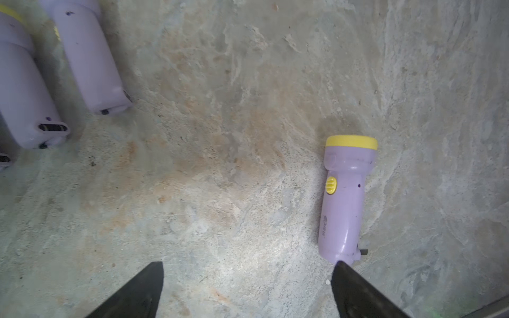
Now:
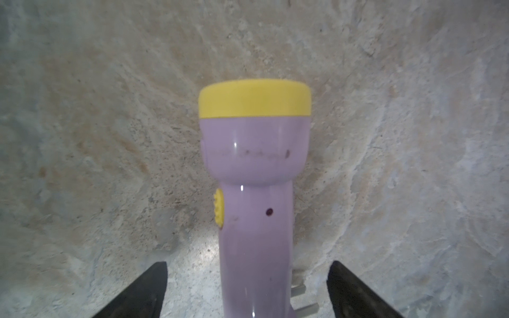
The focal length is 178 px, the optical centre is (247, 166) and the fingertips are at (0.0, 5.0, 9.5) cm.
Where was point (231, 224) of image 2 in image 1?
[341, 189]
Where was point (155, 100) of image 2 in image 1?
[295, 135]
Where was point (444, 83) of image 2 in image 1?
[429, 146]
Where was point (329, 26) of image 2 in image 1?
[376, 114]
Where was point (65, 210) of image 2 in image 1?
[240, 180]
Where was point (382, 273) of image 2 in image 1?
[400, 245]
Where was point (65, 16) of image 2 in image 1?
[265, 96]
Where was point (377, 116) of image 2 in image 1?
[397, 157]
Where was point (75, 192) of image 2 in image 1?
[247, 172]
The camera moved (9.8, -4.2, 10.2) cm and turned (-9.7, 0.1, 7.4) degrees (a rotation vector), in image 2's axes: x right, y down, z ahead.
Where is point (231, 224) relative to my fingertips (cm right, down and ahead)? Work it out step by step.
Match in image 1: (341, 189)
Lens distortion: small
With the camera's turn undone = (341, 189) rotated by (9.7, -0.1, -7.4) degrees = (341, 147)
Disparity in x = 341 - 231 = 110 px
Pixels from centre = 341 - 247 = 94 px
Depth = (focal length * move right - pixels from centre * move ahead) / disparity = (178 * 9.8 - 94 * 10.2) / 110 = (1744.4 - 958.8) / 110 = 785.6 / 110 = 7.1 cm
Right of the camera ≈ -0.6 cm
Down from the camera ≈ 2.1 cm
From the fingertips = (right, down, depth) - fingertips = (-0.6, 2.1, 7.1) - (0.0, 5.0, 9.5) = (-0.6, -2.9, -2.4) cm
Would closing now pinch that exact spot? no
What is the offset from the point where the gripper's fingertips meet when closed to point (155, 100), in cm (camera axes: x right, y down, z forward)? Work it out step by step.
Match in image 1: (295, 135)
Lens distortion: small
With the camera's turn undone = (295, 135) rotated by (9.7, -0.1, -7.4) degrees = (290, 96)
Disparity in x = 290 - 155 = 135 px
Pixels from centre = 290 - 247 = 43 px
Depth = (focal length * move right - pixels from centre * move ahead) / disparity = (178 * 9.8 - 43 * 10.2) / 135 = (1744.4 - 438.6) / 135 = 1305.8 / 135 = 9.7 cm
Right of the camera ≈ -4.9 cm
Down from the camera ≈ -3.4 cm
From the fingertips = (right, down, depth) - fingertips = (-4.9, -3.4, 9.7) - (0.0, 5.0, 9.5) = (-4.9, -8.4, 0.2) cm
Would closing now pinch that exact spot? no
